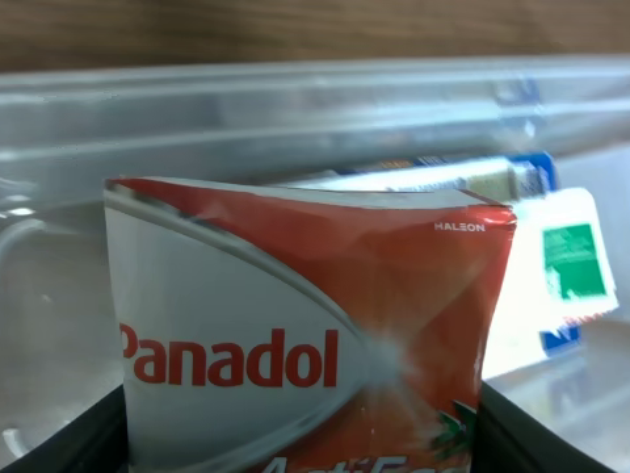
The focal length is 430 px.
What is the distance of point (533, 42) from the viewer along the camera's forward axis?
0.271 meters

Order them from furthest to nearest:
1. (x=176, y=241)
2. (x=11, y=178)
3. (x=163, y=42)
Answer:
(x=163, y=42) > (x=11, y=178) > (x=176, y=241)

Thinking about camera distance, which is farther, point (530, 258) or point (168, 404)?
point (530, 258)

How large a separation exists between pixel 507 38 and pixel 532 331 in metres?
0.177

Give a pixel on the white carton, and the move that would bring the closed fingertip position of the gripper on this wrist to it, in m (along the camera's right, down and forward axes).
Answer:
(570, 268), offset (0.119, -0.020, 0.099)

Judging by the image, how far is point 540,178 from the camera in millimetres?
216

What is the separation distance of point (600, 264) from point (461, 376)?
0.542 feet

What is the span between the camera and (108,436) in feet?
0.214

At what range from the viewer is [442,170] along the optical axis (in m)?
0.199

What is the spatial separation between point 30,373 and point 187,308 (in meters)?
0.138

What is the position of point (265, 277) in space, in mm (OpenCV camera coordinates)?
(-8, 6, 66)

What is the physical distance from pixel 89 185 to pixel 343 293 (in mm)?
144

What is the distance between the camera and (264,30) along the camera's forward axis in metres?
0.204

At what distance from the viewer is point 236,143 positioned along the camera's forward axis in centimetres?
19.5

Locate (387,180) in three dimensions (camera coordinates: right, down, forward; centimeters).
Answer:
(3.1, -2.4, 18.5)

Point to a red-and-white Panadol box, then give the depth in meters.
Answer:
(302, 343), 0.067 meters

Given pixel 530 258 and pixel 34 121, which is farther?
pixel 530 258

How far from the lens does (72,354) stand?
16.4cm

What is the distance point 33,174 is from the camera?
16.3 cm
